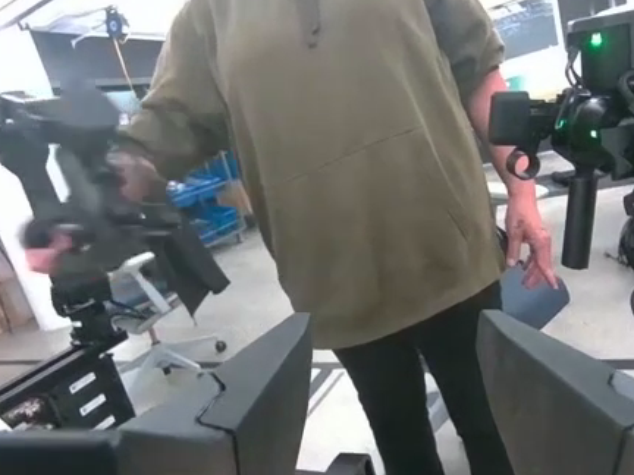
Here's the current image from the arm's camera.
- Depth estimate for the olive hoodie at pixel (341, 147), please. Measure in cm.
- Around 59.9 cm.
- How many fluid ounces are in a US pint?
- 16 US fluid ounces
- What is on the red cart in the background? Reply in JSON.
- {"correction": "The cart or shelf in the background is blue, not red.", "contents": "Blue bins or trays appear to be on it, but it is partly hidden and blurry."}
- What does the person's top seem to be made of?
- It seems to be made of a soft knit fabric, such as cotton fleece.
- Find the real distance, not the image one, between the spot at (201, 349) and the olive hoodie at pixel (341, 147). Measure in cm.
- Approximately 234.2 cm.
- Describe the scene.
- A person, seen from the neck down, stands in a bright indoor workspace with a pale floor. Dark gripper jaws fill the bottom of the view, with black mechanical equipment on both sides, the left one blurred. A blue cart or shelf and a light-coloured swivel chair are in the background.
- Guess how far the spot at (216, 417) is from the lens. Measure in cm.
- Approximately 6.2 cm.
